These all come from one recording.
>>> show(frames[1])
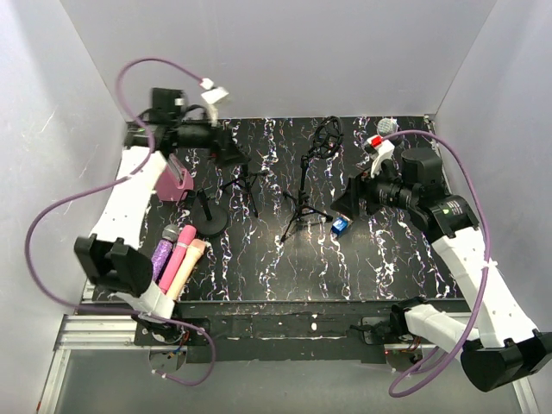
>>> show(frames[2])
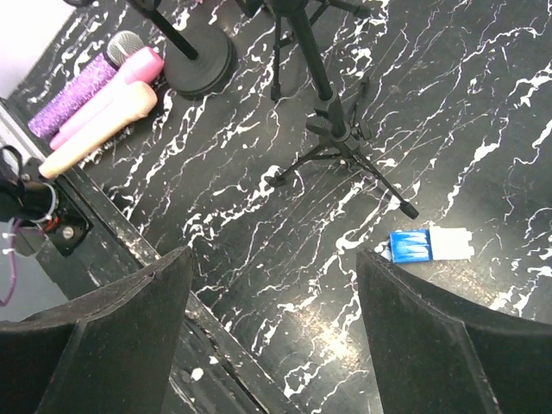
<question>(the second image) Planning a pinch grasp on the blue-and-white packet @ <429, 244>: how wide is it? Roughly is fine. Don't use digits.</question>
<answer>three centimetres</answer>
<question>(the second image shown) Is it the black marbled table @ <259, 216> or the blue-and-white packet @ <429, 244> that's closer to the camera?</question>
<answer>the blue-and-white packet</answer>
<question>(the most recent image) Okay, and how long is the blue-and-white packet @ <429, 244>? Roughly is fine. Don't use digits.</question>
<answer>eight centimetres</answer>
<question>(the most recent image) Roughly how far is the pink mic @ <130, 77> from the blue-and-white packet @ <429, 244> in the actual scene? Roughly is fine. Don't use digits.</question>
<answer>forty-seven centimetres</answer>
